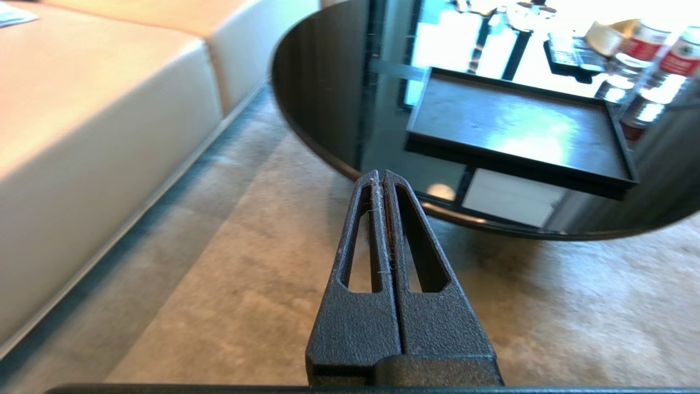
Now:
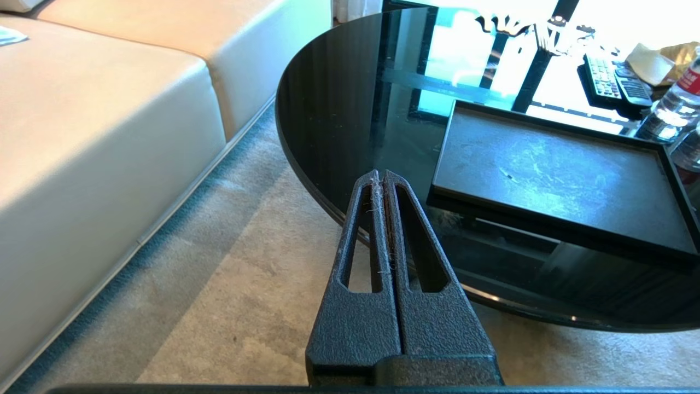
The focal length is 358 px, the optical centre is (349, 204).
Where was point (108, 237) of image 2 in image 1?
[118, 195]
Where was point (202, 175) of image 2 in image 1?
[198, 149]
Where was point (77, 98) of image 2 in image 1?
[88, 68]
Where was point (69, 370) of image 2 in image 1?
[84, 319]
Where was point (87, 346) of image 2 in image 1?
[99, 300]
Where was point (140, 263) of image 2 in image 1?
[143, 229]
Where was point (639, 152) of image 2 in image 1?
[588, 108]
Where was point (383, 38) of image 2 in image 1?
[367, 17]
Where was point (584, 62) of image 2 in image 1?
[548, 38]
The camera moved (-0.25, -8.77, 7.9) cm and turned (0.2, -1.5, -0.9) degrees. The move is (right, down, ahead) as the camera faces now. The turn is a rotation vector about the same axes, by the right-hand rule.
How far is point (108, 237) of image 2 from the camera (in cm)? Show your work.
Match in image 1: (118, 195)
Lens distortion: small
With the camera's turn undone = (118, 195) rotated by (-0.2, 1.5, 0.9) degrees = (131, 193)
Shift in y = 193 - 237 = -44 px
Pixels from centre = 193 - 204 = -11 px
Depth = (focal length × move down - pixels from centre × move ahead) / shift = (358 × (-8.77) - (-11) × 7.9) / (-44) = (-3139.66 - (-86.9)) / (-44) = -3052.76 / (-44) = 69.4 cm
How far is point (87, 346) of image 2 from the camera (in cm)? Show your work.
Match in image 1: (99, 300)
Lens distortion: small
With the camera's turn undone = (99, 300) rotated by (-0.2, 1.5, 0.9) degrees = (111, 296)
Shift in y = 296 - 346 = -50 px
Pixels from centre = 296 - 204 = 92 px
Depth = (focal length × move down - pixels from centre × move ahead) / shift = (358 × (-8.77) - 92 × 7.9) / (-50) = (-3139.66 - 726.8) / (-50) = -3866.46 / (-50) = 77.3 cm
